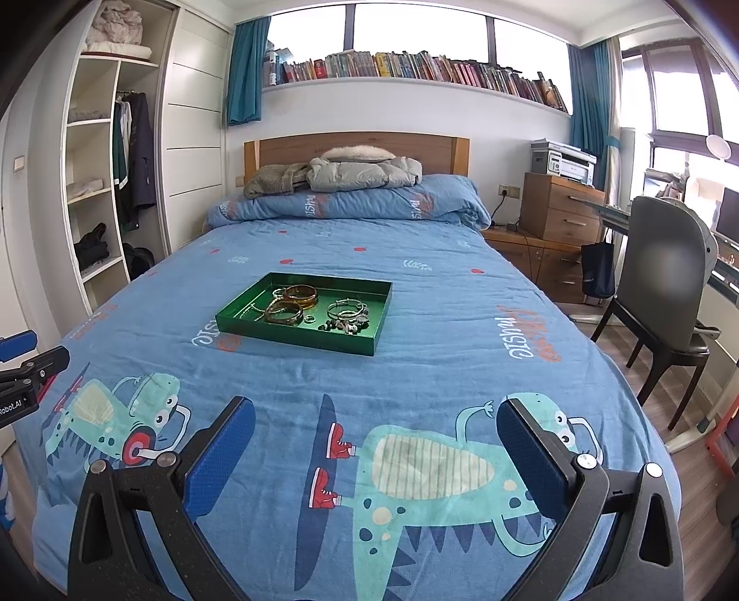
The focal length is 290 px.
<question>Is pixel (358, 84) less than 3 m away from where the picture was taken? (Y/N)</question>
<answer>Y</answer>
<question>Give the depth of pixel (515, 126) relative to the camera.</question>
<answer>~153.0 cm</answer>
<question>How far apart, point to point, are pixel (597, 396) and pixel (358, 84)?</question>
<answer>~211.2 cm</answer>
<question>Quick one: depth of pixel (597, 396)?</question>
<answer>~34.1 cm</answer>
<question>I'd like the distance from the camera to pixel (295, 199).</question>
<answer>~137.8 cm</answer>
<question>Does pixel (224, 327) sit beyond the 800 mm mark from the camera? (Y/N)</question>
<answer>N</answer>
